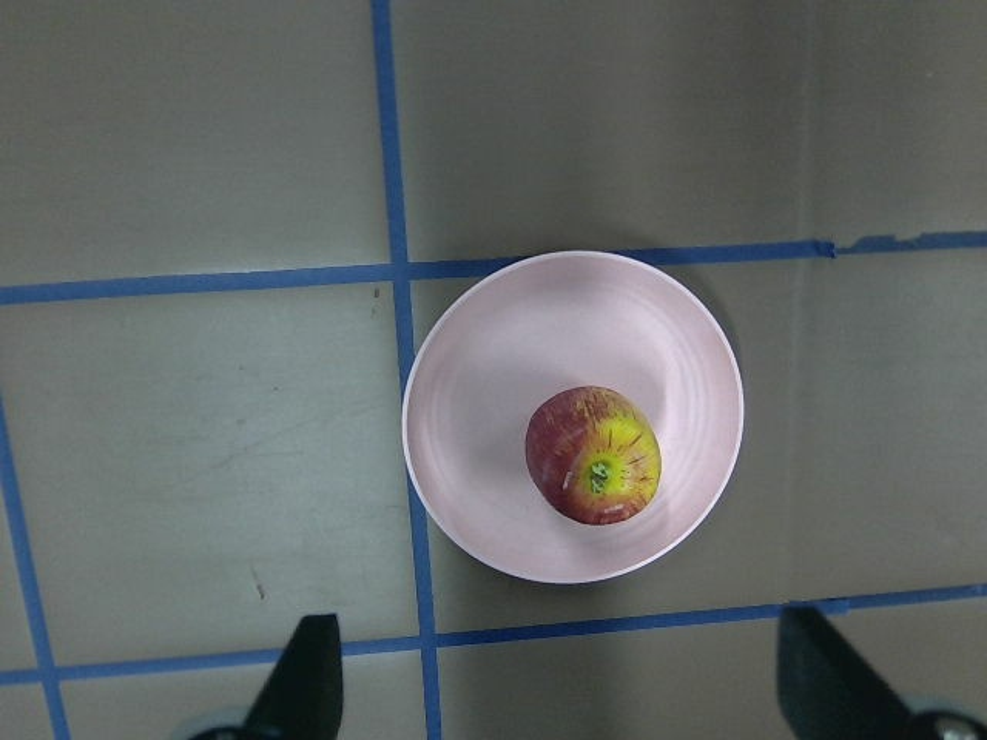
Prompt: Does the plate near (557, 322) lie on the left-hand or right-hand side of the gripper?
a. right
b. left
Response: a

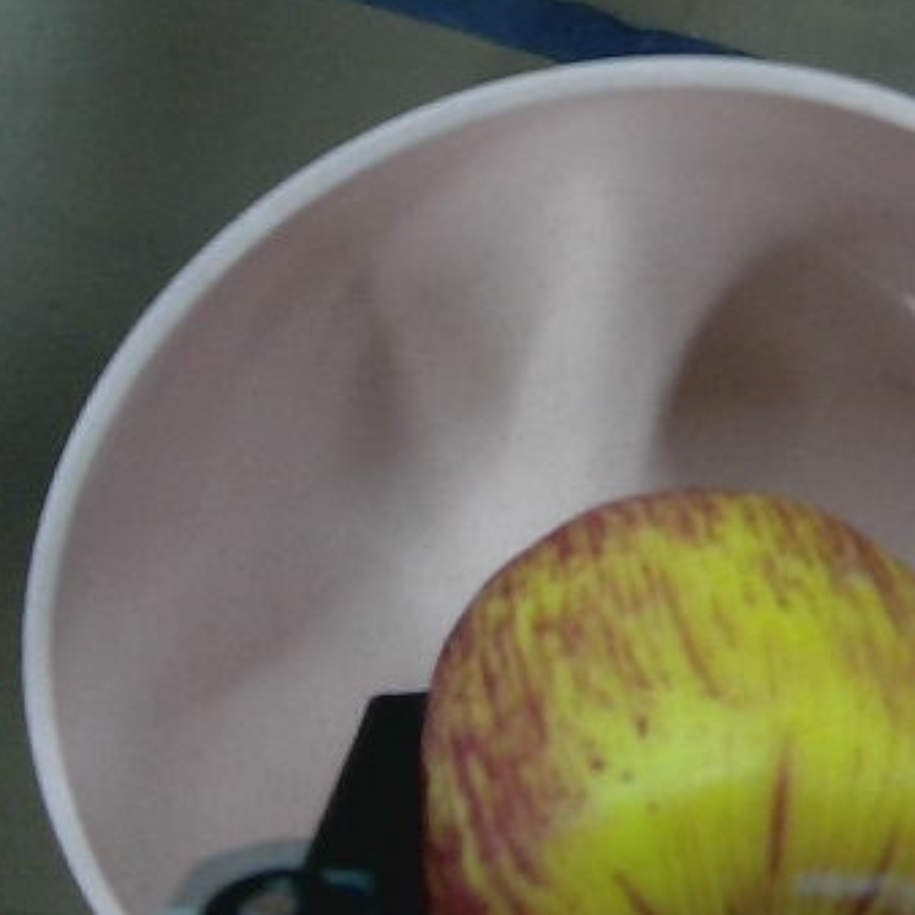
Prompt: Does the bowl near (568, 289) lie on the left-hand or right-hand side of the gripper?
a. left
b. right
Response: a

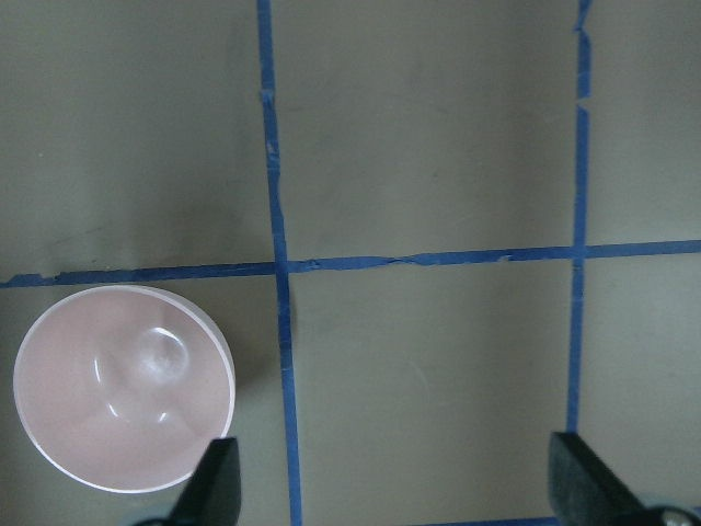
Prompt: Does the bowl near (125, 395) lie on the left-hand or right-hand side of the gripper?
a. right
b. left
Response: b

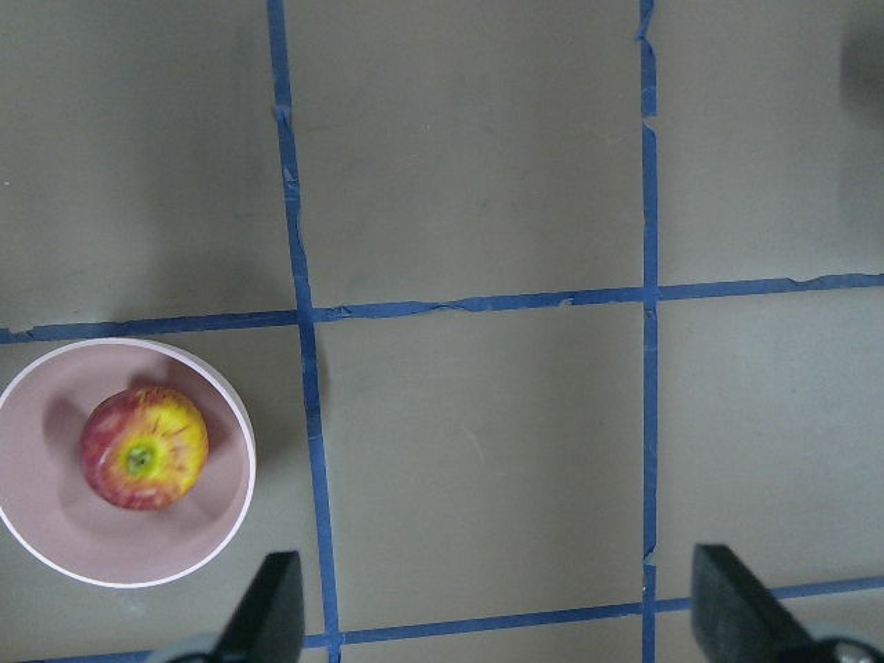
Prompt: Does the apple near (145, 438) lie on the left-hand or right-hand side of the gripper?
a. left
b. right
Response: a

